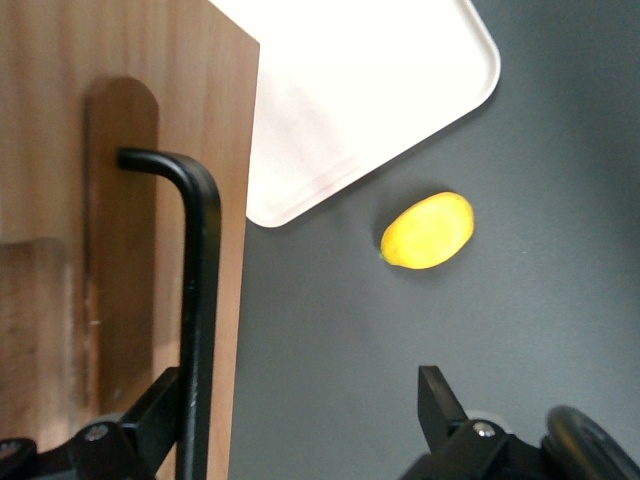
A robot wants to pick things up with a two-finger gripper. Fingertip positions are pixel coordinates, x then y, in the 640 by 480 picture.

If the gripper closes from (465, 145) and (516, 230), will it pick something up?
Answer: No

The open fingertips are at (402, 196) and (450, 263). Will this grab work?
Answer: Yes

